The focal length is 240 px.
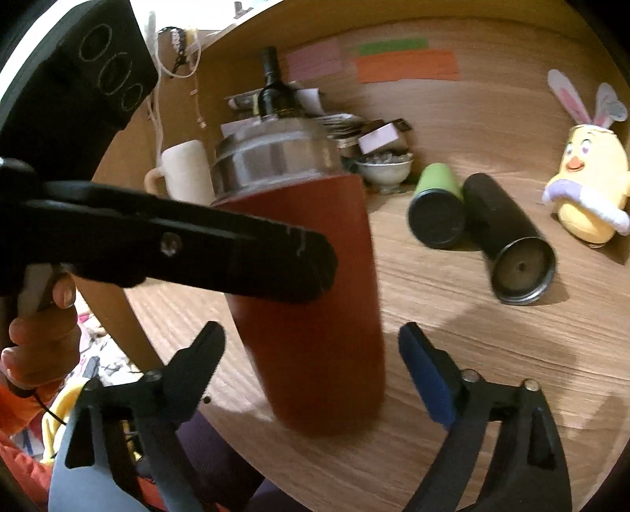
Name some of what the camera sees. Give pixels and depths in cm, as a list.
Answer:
- cup (315, 315): 7.2 cm
- wine bottle (276, 91): 32.9 cm

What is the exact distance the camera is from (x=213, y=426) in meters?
0.112

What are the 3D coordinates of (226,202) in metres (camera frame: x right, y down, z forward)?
(-0.024, -0.017, 0.064)

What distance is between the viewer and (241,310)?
78 millimetres

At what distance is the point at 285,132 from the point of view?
0.064 m

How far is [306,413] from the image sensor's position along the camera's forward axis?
0.083 metres

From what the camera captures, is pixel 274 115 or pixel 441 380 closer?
pixel 441 380

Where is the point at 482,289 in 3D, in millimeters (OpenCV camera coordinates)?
(149, 24, 172)

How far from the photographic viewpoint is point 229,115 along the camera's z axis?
46.1 centimetres

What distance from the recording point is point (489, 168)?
13.15 inches

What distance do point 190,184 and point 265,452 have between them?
397mm

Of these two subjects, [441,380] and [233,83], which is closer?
[441,380]

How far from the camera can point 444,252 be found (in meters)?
0.228

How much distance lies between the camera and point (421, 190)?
22.4 cm

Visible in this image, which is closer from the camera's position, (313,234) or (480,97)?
(313,234)

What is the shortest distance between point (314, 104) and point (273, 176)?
397mm

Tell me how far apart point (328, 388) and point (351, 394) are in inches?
0.45

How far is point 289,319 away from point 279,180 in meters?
0.041
